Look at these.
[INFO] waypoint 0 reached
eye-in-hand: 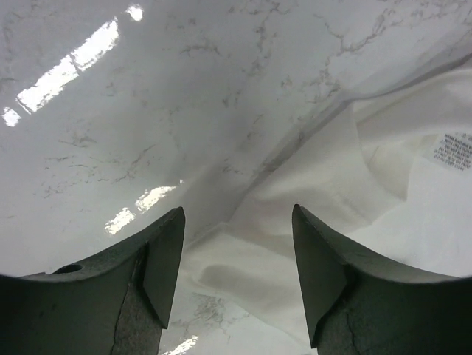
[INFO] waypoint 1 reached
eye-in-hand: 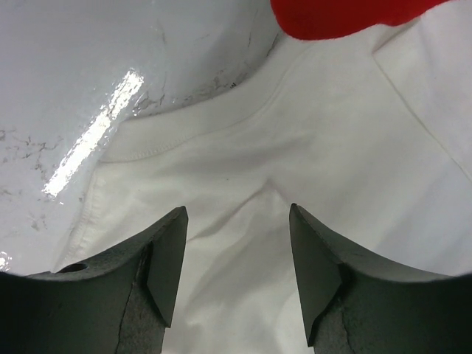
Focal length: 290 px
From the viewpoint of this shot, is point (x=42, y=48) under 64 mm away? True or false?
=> False.
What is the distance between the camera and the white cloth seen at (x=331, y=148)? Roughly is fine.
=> Estimated at 203 mm.
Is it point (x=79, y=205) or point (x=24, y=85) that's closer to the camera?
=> The closer one is point (x=24, y=85).
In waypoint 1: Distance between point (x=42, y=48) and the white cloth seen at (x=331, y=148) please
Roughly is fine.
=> Close to 184 mm.
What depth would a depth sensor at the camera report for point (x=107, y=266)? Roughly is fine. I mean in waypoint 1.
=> It's about 75 mm away.
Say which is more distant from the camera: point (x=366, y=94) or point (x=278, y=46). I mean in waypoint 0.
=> point (x=366, y=94)
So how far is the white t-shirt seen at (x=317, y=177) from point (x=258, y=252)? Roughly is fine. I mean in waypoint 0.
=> Roughly 62 mm in a straight line.
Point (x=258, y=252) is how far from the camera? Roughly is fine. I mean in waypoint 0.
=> Somewhere near 190 mm.
